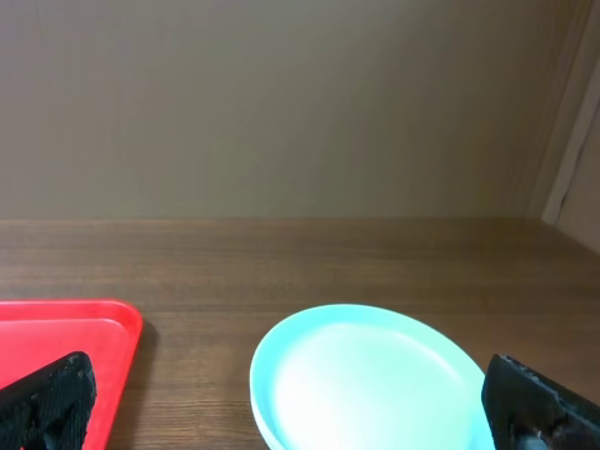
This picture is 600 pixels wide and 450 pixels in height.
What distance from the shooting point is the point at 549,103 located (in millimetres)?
624

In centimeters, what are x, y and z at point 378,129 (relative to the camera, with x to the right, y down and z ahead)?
(11.4, -14.1, 60.0)

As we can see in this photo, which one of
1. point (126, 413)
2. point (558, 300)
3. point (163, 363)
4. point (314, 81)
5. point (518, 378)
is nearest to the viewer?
point (518, 378)

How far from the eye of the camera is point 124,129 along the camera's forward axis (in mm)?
543

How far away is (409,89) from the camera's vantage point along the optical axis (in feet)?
1.908

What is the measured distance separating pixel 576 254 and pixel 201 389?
550 mm

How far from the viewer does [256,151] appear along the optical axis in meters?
0.586

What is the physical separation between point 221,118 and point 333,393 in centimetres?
39.2

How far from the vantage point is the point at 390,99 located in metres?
0.584

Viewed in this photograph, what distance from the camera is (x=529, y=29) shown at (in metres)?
0.570

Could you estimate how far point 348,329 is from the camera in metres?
0.375

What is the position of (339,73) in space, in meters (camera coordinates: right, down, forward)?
(0.053, -0.208, 0.557)

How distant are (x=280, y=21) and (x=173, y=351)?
1.365 ft

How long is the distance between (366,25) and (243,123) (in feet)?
0.686

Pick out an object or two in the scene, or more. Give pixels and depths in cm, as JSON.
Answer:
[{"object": "plates", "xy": [373, 368], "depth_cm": 34.5}, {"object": "tray", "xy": [18, 328], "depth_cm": 36.9}]

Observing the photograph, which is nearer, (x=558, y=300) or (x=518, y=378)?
(x=518, y=378)

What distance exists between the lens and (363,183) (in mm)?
633

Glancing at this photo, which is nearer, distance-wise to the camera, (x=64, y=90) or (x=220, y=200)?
(x=64, y=90)
